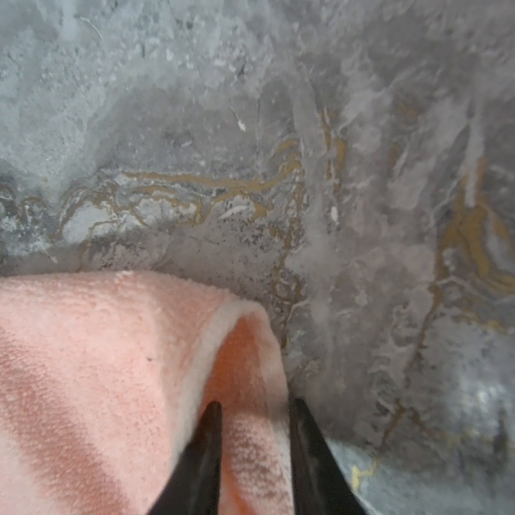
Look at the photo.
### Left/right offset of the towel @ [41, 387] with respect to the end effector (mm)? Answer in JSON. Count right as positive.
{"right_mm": -97}

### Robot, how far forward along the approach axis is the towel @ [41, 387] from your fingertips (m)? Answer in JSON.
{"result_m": 0.031}

